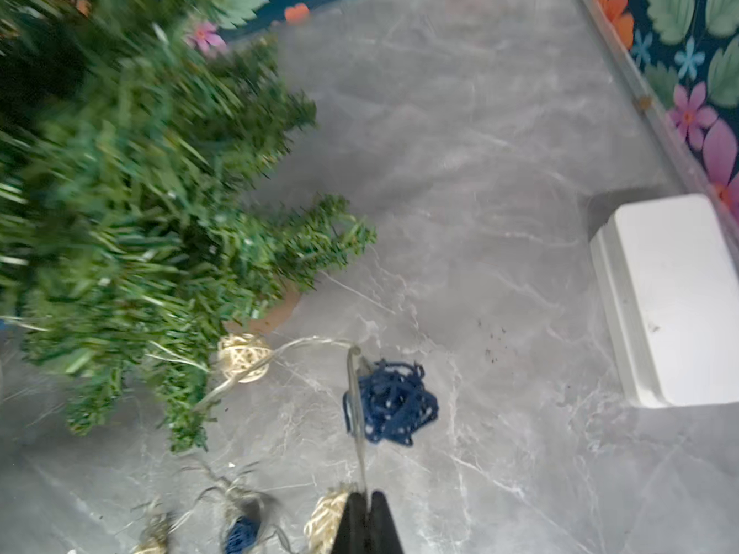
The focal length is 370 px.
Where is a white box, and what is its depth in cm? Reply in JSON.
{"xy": [690, 357], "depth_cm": 24.9}
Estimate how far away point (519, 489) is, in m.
0.296
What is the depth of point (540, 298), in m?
0.332
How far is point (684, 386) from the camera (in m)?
0.246
